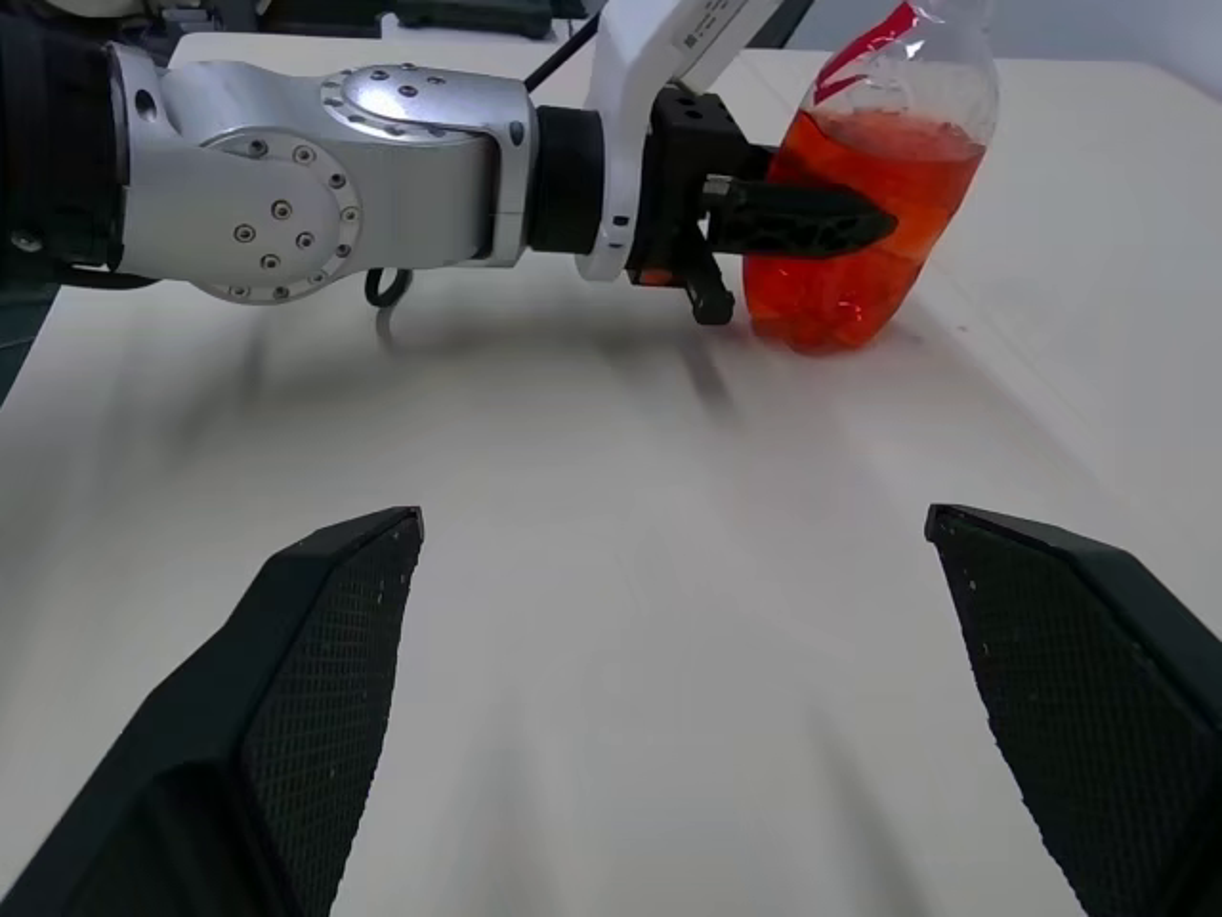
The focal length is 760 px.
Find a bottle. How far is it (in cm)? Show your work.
Position in the image: (869, 193)
Opposite edges: (786, 130), (957, 211)
Apparent size = sqrt((957 - 786)^2 + (211 - 130)^2) = 189 px
Physical size: about 7.6 cm
Distance from the camera = focal length * physical size / apparent size = 760 * 7.6 / 189 = 30.6 cm
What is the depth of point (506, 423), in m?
0.281
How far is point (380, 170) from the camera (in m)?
0.235
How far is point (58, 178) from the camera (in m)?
0.198
